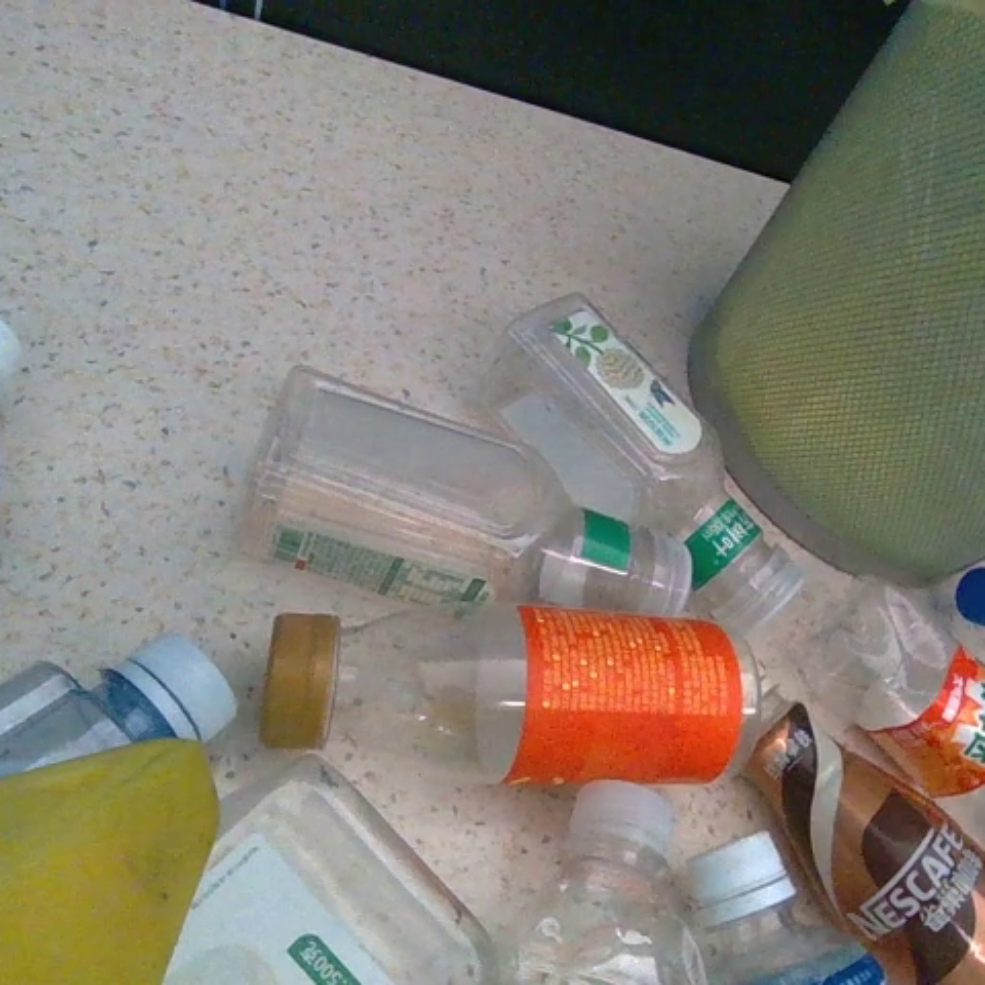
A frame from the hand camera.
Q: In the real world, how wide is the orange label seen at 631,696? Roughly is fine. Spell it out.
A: Five centimetres
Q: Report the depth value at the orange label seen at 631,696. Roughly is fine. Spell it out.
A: Twenty-five centimetres
